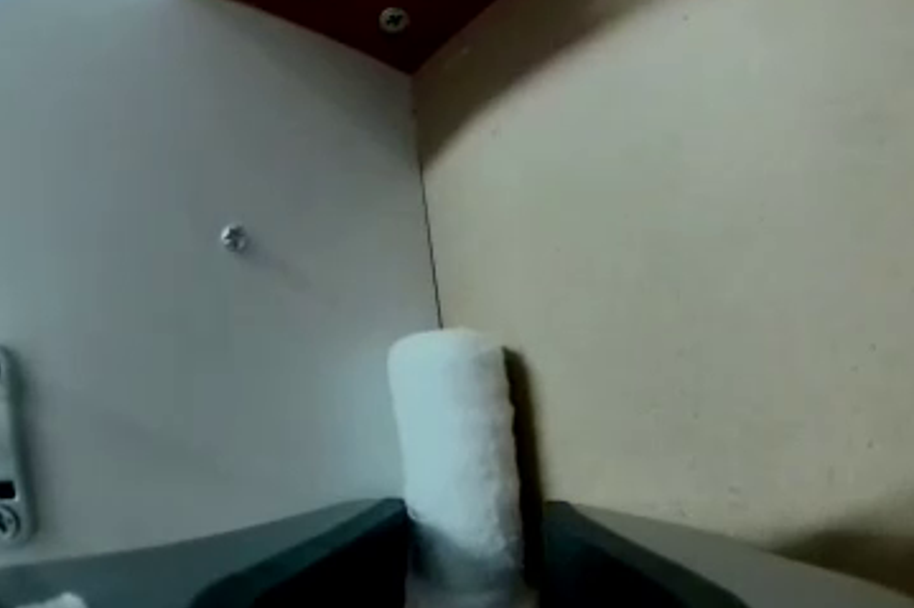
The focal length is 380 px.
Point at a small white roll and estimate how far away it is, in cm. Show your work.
Position in the image: (446, 380)
Endpoints: (405, 488), (516, 476)
Size in the image = sqrt((516 - 405)**2 + (488 - 476)**2) = 112 px
Physical size ~ 3.0 cm
Depth = focal length * physical size / size in the image = 380 * 3.0 / 112 = 10.2 cm
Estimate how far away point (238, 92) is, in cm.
9.7
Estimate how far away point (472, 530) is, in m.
0.09
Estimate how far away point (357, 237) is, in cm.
12.0
